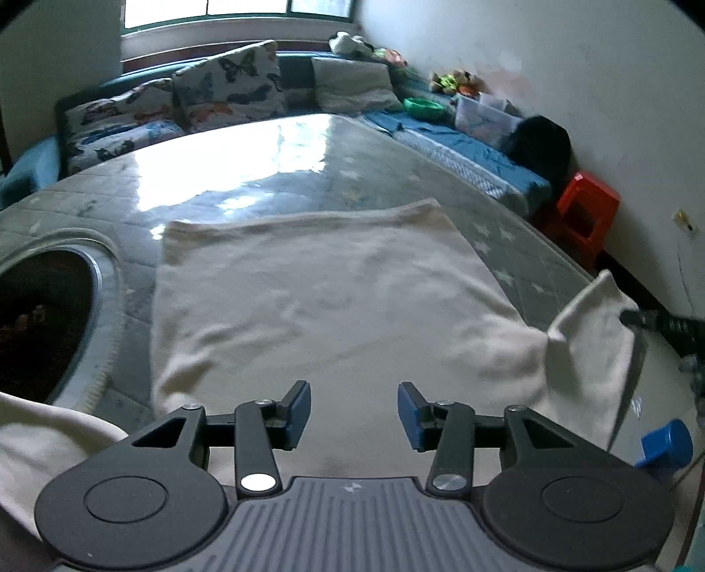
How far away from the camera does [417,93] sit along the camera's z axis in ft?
6.314

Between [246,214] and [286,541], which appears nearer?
[286,541]

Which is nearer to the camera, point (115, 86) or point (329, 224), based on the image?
point (329, 224)

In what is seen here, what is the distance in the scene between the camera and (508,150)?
154.2 cm

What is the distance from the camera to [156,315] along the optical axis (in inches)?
7.97

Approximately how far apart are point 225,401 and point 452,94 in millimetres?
2322

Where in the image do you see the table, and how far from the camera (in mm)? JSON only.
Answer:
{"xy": [247, 175], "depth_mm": 378}

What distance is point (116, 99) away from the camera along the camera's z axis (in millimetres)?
1039

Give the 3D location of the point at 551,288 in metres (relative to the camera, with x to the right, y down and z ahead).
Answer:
(0.213, -0.024, 0.306)

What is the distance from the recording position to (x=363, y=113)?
5.761 feet

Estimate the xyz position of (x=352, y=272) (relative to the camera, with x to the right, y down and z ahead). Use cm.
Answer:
(-0.1, -3.2, 26.4)

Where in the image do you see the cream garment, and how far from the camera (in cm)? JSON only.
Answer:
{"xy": [326, 303], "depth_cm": 23.8}

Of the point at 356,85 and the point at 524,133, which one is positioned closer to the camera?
the point at 524,133

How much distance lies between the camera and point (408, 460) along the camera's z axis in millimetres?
163

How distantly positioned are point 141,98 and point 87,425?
1.751 metres

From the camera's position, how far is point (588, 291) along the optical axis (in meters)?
0.300

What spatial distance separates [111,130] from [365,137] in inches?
55.62

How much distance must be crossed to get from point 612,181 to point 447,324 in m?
1.910

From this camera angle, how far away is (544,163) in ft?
4.740
